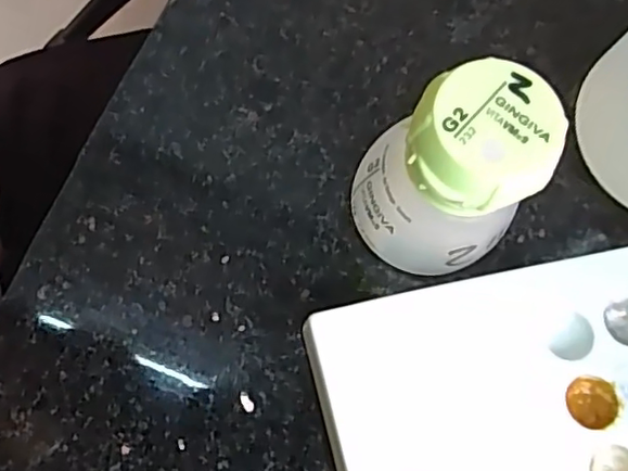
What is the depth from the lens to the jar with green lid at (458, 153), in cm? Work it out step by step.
Opposite edges: (538, 73), (380, 258)
Actual size across the view ~ 4.7 cm
Size in the image = sqrt((538 - 380)**2 + (258 - 73)**2) = 243 px
Focal length ~ 660 px
Distance = focal length * actual size / size in the image = 660 * 4.7 / 243 = 12.8 cm
